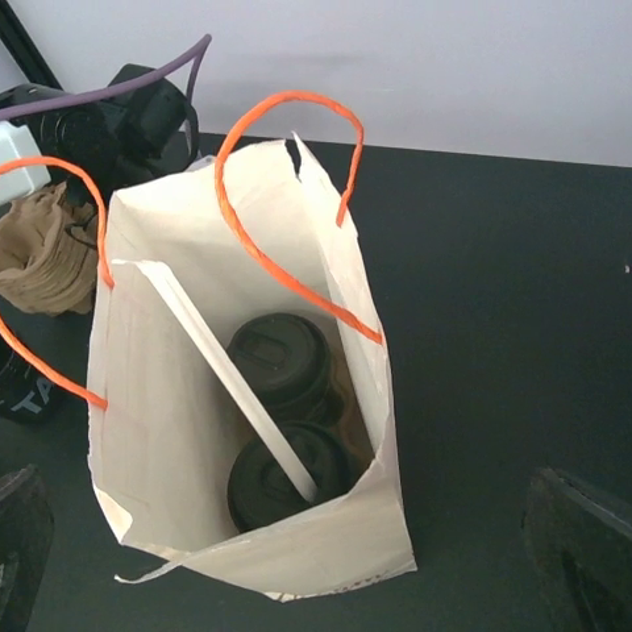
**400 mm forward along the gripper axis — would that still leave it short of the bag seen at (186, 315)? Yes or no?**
no

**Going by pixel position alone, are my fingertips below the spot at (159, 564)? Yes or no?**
no

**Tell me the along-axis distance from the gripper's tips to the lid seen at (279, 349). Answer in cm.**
28.0

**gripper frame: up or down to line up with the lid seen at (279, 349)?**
down

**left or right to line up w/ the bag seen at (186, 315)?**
left

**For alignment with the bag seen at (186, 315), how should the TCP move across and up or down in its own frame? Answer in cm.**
5.5 left, then 5.4 down

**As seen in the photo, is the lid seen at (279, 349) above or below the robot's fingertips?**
above

